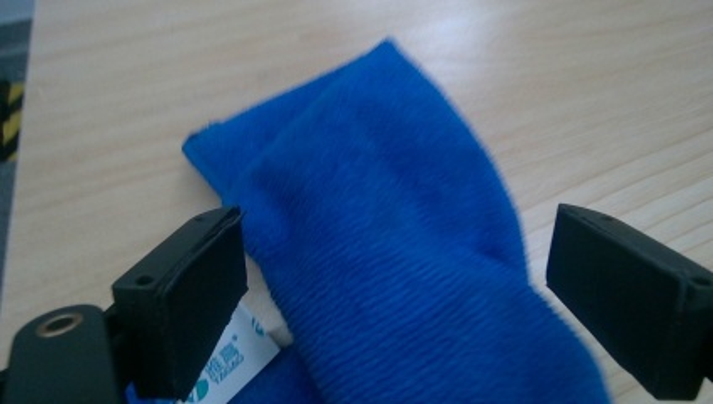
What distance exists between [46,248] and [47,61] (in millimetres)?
136

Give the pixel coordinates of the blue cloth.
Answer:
(404, 244)

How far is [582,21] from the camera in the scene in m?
0.236

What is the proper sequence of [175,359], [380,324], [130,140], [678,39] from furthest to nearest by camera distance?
[678,39] → [130,140] → [380,324] → [175,359]

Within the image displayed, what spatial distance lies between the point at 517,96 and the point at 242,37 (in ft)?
0.560

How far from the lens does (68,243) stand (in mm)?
158

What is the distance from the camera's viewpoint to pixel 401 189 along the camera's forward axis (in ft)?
0.513

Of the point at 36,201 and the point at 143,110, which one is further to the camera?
the point at 143,110

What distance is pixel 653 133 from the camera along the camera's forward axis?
185 mm

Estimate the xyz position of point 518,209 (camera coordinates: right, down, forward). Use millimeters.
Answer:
(72, 3, 163)

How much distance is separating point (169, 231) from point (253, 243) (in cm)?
4.8

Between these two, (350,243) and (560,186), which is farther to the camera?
(560,186)

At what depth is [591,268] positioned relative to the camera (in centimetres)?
7.8

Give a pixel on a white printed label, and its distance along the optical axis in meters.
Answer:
(231, 357), 0.132 meters

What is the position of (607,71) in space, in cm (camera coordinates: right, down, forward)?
(14.6, -7.6, 21.1)

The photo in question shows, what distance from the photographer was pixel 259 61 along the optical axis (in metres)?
0.220

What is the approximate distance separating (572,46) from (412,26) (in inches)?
3.90

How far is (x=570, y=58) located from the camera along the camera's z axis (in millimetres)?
217

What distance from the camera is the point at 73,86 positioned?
21.0 centimetres
